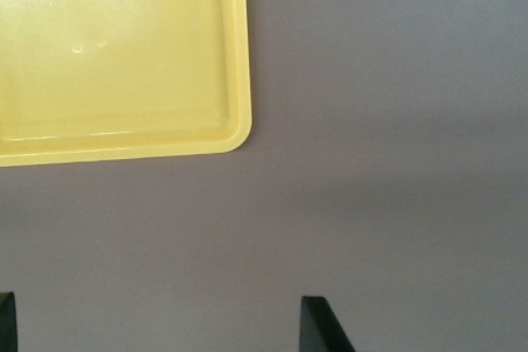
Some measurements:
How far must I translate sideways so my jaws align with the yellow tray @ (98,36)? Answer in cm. It's 9.8 cm left.
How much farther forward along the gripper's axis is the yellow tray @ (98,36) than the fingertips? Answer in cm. I'd say 41.8 cm.
